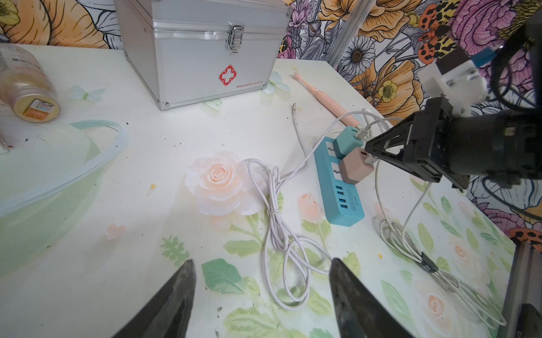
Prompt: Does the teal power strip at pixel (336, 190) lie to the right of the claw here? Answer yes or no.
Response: yes

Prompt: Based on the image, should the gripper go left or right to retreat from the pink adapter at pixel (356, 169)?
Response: left

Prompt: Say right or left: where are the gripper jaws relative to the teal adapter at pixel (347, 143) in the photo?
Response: left

